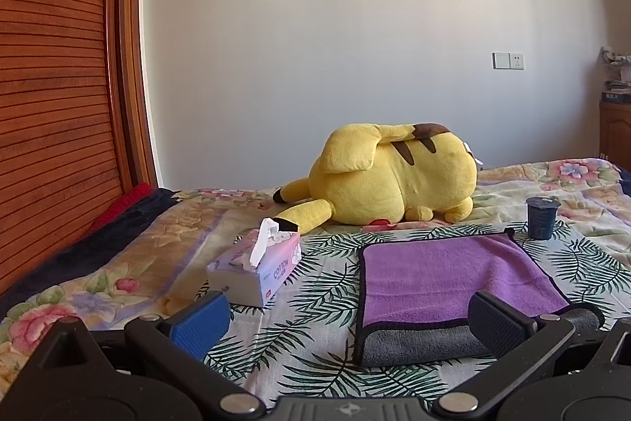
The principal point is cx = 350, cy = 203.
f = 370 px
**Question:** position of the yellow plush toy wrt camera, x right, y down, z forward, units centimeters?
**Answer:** (4.1, -7.5, 76.5)

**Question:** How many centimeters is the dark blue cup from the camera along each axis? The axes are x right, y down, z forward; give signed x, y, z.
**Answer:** (33.4, 0.0, 58.7)

